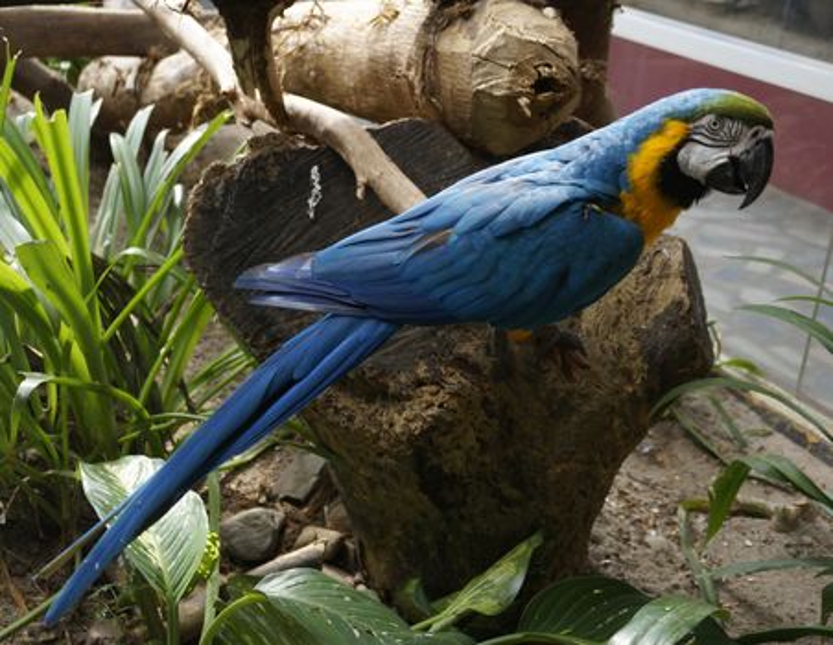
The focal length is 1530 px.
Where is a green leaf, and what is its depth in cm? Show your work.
Location: (69, 194)
Endpoints: (37, 98), (98, 323)
Size in the image = √((98 - 37)² + (323 - 98)²) = 233 px
Physical size ≈ 23.7 cm
Depth = focal length × physical size / size in the image = 1530 × 23.7 / 233 = 155.6 cm
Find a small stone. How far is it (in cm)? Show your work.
Location: (253, 535)
Endpoints: (223, 544), (284, 520)
Size in the image = √((284 - 223)² + (544 - 520)²) = 66 px
Physical size ≈ 7.0 cm
Depth = focal length × physical size / size in the image = 1530 × 7.0 / 66 = 162.3 cm
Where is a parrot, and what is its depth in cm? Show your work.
Location: (465, 271)
Endpoints: (45, 620), (752, 100)
Size in the image = √((752 - 45)² + (620 - 100)²) = 878 px
Physical size ≈ 76.0 cm
Depth = focal length × physical size / size in the image = 1530 × 76.0 / 878 = 132.4 cm
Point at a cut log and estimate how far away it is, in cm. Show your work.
Location: (445, 384)
Endpoints: (201, 185), (607, 491)
Size in the image = √((607 - 201)² + (491 - 185)²) = 508 px
Physical size ≈ 48.7 cm
Depth = focal length × physical size / size in the image = 1530 × 48.7 / 508 = 146.7 cm
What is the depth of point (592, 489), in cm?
151.0
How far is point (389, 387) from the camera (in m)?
1.43
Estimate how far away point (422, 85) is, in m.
1.73
